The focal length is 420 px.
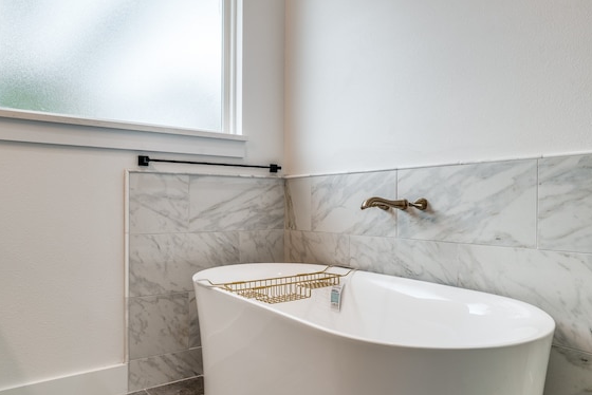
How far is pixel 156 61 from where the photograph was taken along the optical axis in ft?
7.27

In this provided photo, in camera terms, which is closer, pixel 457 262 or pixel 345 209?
pixel 457 262

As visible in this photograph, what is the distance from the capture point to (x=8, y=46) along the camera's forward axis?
5.98 feet

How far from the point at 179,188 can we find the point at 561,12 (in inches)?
67.1

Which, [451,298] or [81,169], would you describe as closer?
[451,298]

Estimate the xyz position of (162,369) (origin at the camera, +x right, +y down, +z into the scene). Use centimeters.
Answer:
(-65, 83, 203)

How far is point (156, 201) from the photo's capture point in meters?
2.04

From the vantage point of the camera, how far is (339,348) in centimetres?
101

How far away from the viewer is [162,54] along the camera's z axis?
87.9 inches

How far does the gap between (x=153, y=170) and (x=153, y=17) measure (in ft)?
2.69

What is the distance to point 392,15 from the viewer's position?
6.28 ft

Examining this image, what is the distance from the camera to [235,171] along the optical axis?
7.57 feet

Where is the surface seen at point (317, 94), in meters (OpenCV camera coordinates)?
(0.12, -0.57, 2.34)

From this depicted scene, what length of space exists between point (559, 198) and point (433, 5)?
0.92 metres

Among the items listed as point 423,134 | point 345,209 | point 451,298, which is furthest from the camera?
point 345,209

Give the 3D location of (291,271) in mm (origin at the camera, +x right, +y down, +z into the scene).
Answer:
(-23, 367, 2070)

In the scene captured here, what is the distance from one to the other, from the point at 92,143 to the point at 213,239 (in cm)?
73

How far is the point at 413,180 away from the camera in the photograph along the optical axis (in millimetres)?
1783

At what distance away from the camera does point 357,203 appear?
206 centimetres

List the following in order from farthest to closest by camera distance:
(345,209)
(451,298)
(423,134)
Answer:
1. (345,209)
2. (423,134)
3. (451,298)

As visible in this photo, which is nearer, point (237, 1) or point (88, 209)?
point (88, 209)

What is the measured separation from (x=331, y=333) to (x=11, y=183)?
58.0 inches

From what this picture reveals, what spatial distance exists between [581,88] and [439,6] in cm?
67
